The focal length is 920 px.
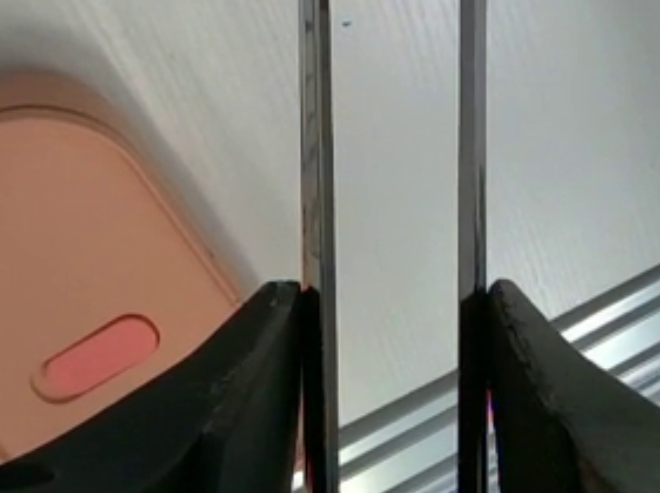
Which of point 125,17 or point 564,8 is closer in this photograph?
point 125,17

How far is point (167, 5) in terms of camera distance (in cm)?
32.3

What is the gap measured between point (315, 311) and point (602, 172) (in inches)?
12.10

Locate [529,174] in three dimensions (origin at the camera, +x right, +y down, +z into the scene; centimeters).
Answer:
(8.9, -3.2, 40.5)

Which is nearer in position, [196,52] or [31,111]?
[31,111]

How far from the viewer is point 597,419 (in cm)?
9.0

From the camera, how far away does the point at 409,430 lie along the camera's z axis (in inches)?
18.00

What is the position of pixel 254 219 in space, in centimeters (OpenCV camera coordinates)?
(-3.0, -1.1, 37.5)

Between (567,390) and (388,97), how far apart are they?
278mm

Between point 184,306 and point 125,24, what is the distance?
0.332 ft

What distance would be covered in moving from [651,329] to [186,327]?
0.263 metres

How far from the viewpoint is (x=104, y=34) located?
0.321 metres

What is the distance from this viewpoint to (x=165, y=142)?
348mm

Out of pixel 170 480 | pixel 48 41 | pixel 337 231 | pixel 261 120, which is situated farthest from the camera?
pixel 337 231

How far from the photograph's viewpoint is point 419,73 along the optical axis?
1.196 feet

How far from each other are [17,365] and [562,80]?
24.3cm

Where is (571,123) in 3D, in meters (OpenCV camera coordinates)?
(0.107, -0.055, 0.399)

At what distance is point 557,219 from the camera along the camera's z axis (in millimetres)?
423

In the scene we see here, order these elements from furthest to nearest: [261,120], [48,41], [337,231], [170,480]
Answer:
1. [337,231]
2. [261,120]
3. [48,41]
4. [170,480]

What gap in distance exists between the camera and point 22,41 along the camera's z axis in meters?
0.314

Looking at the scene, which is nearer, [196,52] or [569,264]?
[196,52]

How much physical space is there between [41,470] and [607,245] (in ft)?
1.300

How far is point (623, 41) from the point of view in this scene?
38.7cm
